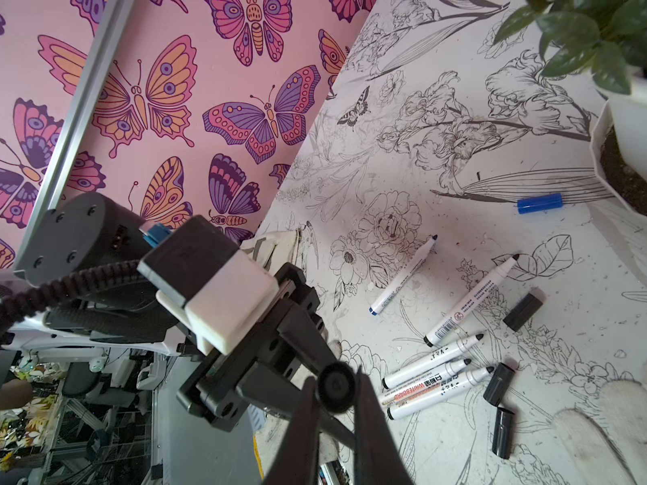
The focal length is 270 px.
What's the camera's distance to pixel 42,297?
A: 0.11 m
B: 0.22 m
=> A: 0.11 m
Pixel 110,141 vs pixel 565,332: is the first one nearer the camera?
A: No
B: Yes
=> A: No
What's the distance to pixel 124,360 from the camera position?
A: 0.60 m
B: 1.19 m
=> B: 1.19 m
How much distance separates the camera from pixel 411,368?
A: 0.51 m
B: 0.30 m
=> B: 0.30 m
